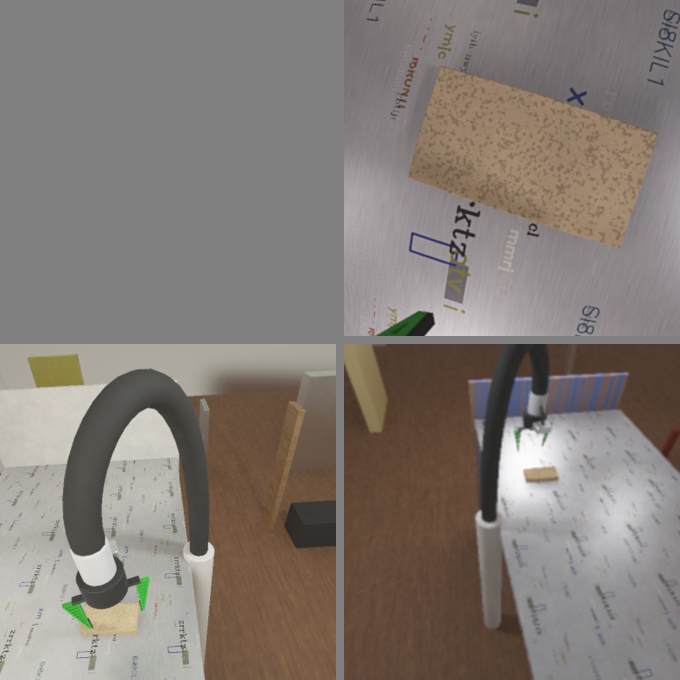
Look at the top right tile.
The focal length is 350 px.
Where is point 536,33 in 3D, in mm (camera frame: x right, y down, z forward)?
(13, -85, 209)

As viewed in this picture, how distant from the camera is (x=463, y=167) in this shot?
0.200 metres

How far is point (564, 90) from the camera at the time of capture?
0.208 m

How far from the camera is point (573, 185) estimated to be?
0.190m

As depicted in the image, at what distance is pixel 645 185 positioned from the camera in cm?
20.3

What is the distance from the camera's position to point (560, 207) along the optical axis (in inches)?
7.56

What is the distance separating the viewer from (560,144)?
190 mm

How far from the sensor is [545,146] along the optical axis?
0.192 metres

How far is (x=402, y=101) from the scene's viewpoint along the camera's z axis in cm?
22.6

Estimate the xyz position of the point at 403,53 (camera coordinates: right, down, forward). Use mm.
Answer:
(-77, -77, 225)

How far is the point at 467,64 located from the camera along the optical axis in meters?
0.217
